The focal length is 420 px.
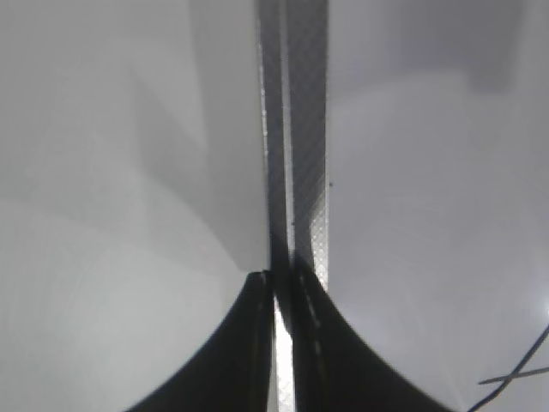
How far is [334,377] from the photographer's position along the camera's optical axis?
0.230 ft

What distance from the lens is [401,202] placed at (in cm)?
12.8

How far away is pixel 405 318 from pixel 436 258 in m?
0.02

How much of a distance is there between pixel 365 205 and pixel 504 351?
7.7 centimetres

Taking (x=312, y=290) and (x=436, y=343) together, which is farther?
(x=436, y=343)

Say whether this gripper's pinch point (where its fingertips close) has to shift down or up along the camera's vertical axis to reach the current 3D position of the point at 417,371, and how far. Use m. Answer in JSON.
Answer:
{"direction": "down", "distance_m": 0.031}

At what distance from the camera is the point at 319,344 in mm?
81

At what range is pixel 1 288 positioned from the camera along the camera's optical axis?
141mm

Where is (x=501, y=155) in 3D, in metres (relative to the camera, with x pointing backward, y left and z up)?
(-0.125, -0.067, 0.011)

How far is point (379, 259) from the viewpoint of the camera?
13.4 centimetres

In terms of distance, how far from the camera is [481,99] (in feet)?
0.39

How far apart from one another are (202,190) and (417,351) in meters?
0.09

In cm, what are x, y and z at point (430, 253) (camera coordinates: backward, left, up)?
(-13.5, -5.0, -2.0)

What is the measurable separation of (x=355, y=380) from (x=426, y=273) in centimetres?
7.7

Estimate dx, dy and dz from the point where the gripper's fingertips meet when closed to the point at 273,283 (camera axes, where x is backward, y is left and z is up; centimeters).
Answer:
(0.2, 0.3, 0.6)

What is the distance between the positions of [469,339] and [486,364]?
0.01 m

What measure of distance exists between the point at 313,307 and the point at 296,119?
0.160 ft

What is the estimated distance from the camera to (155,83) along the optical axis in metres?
0.12

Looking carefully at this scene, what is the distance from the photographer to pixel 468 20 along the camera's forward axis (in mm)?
110

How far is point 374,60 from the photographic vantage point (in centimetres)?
11.2

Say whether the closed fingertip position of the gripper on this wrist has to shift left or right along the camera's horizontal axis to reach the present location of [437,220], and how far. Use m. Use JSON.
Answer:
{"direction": "right", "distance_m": 0.048}

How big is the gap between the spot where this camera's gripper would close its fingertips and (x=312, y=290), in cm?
2.1

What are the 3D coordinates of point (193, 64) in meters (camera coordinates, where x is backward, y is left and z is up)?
(-0.117, 0.022, 0.035)
